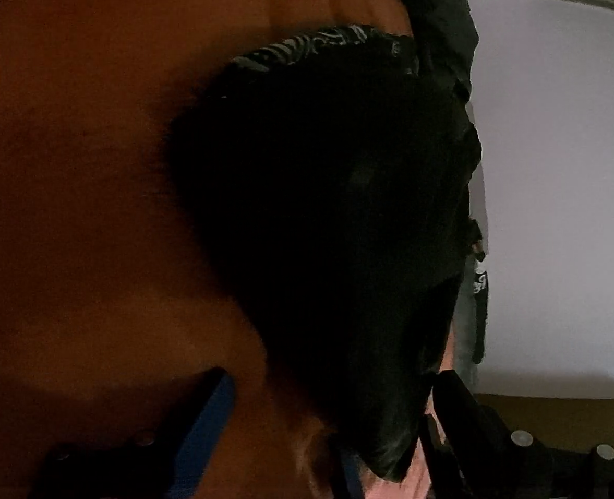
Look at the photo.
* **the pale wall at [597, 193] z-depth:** 0.88m.
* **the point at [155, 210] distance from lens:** 0.10m.
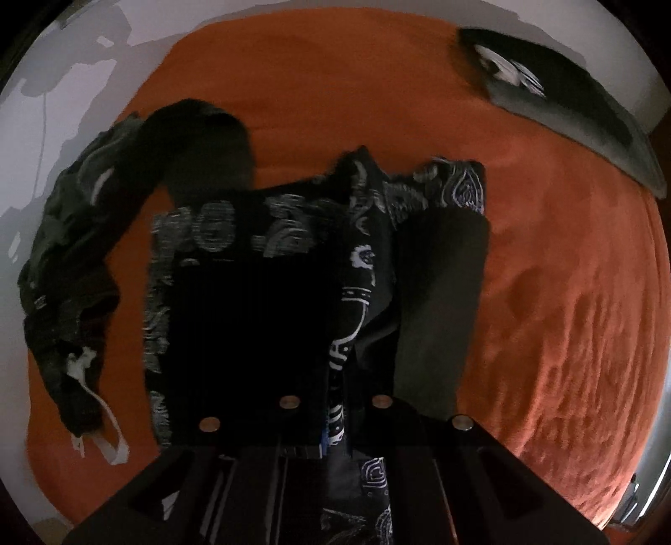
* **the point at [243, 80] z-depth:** 0.32m.
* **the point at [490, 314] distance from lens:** 0.23m.
